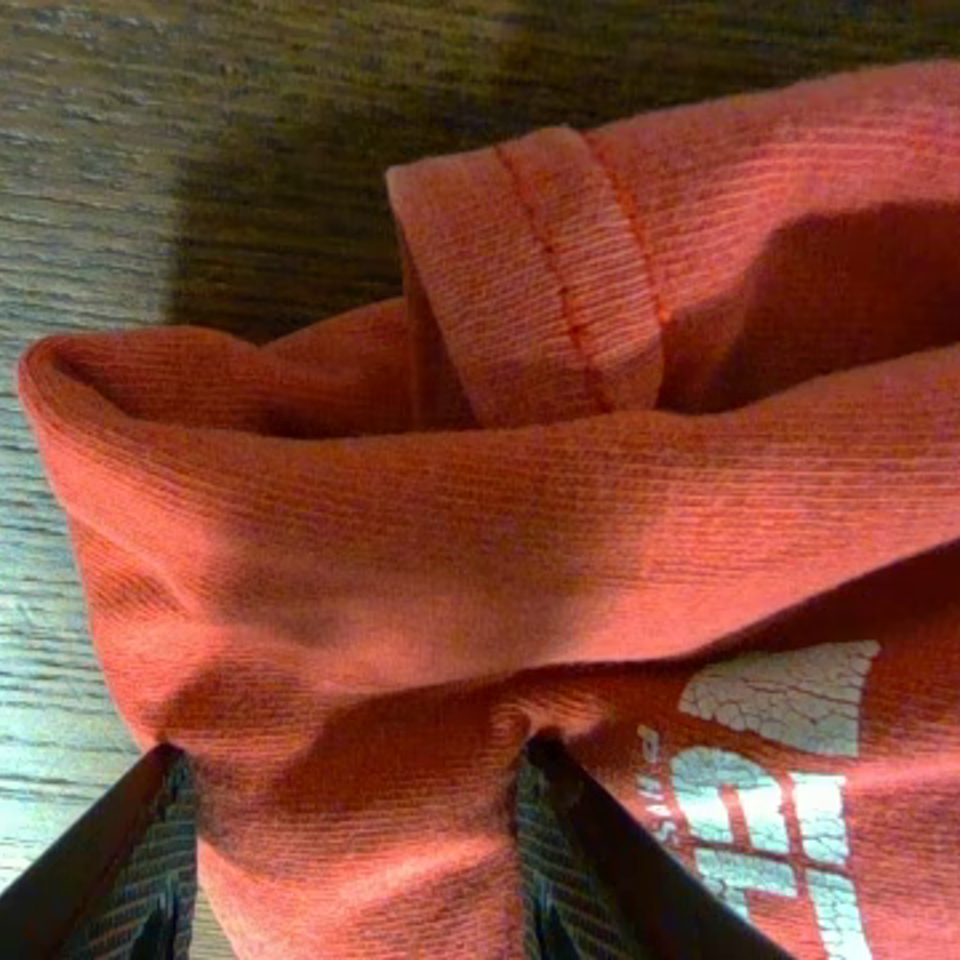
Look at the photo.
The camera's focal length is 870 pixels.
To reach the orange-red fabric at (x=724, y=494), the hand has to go right.
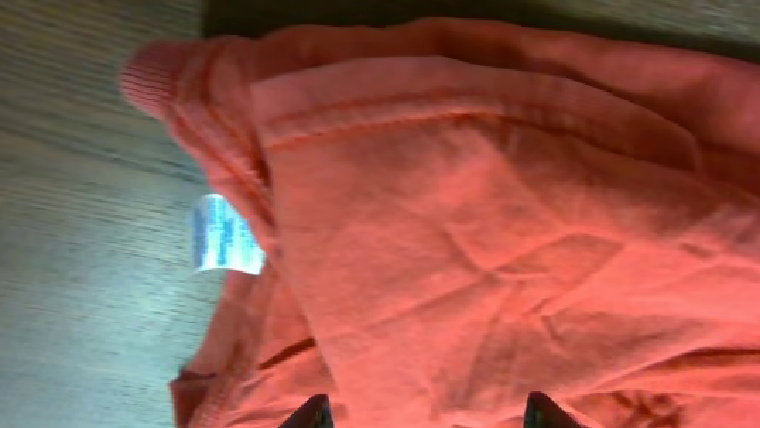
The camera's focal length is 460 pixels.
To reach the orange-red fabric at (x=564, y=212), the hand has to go right.
